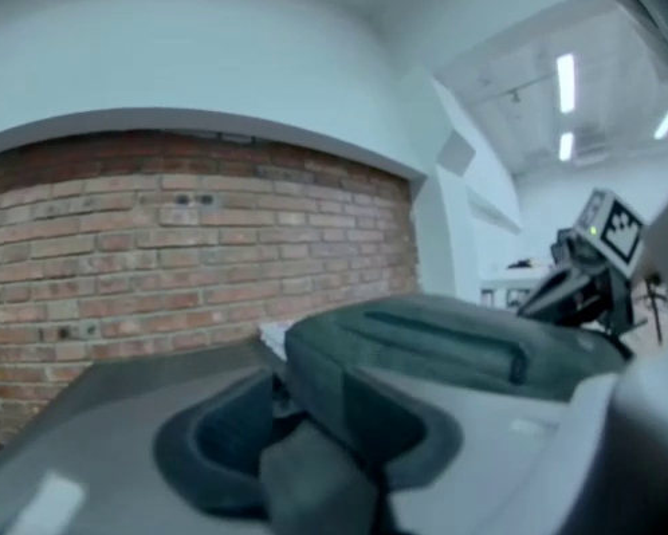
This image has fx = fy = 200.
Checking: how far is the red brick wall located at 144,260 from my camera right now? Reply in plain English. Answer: Close to 40.1cm.
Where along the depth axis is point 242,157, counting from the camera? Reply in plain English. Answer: 58.3cm or so.
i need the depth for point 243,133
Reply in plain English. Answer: Close to 53.2cm.
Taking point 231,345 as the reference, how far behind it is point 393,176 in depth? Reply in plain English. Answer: By about 55.9cm.
